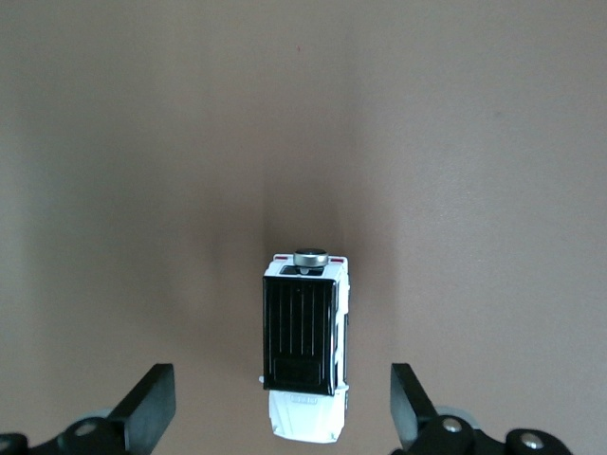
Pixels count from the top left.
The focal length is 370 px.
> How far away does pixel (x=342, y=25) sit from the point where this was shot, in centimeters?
Approx. 23.6 cm.
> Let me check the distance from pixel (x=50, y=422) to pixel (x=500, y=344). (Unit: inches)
Approx. 14.5 in.
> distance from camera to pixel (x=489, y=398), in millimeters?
Approx. 249 mm.
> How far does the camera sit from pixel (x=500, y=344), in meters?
Approx. 0.243 m.
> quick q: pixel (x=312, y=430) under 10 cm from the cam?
No.
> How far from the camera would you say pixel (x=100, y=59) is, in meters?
Approx. 0.267 m.
